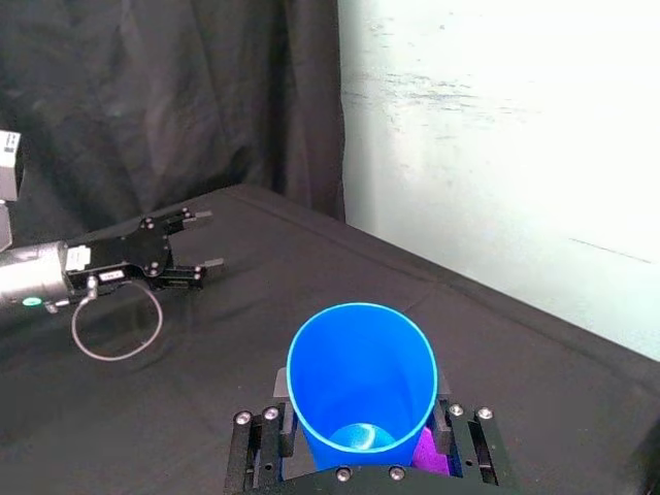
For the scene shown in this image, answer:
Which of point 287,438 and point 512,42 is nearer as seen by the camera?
point 287,438

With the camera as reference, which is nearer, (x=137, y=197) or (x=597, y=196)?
(x=597, y=196)

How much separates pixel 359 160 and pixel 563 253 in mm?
530

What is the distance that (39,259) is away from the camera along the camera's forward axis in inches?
15.01

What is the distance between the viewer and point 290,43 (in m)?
0.799

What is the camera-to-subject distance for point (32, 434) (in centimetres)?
38.2

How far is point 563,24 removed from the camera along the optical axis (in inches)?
21.82

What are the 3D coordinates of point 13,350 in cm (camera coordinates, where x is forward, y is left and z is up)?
(49.4, 39.3, -11.8)

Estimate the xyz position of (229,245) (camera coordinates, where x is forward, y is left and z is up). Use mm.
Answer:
(669, 172, 13)

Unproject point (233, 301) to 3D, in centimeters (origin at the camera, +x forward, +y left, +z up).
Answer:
(53.4, 13.2, -6.3)

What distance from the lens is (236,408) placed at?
1.255ft

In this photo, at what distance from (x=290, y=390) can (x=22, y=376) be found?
0.456 meters

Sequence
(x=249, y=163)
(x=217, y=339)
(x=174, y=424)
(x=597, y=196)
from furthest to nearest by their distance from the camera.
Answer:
1. (x=249, y=163)
2. (x=597, y=196)
3. (x=217, y=339)
4. (x=174, y=424)

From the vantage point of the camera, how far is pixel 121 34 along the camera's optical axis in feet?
2.275

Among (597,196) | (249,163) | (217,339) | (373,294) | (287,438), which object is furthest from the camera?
(249,163)

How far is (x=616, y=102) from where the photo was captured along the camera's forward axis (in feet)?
1.767

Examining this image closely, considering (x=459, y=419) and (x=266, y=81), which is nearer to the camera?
(x=459, y=419)

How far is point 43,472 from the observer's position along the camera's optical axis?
0.346m

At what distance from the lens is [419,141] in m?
0.847

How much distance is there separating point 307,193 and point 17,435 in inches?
27.74

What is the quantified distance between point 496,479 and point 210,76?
31.97 inches

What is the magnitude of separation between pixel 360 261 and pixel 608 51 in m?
0.427

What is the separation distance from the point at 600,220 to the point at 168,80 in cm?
77.3
